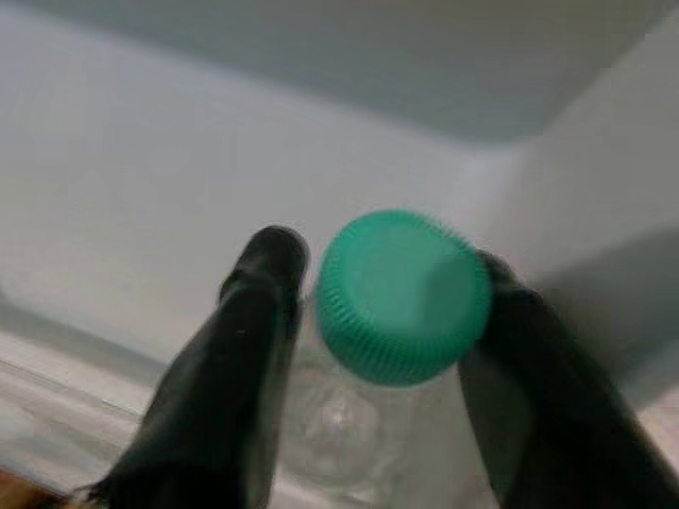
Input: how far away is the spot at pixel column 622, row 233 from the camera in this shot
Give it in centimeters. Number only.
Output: 7.6
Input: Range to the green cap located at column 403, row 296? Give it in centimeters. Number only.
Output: 7.5
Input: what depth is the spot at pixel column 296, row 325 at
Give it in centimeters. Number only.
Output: 8.3
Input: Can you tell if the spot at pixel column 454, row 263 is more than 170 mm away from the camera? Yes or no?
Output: no
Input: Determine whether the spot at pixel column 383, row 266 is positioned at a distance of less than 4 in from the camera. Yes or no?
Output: yes
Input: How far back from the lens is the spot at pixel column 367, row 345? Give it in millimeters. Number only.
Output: 74
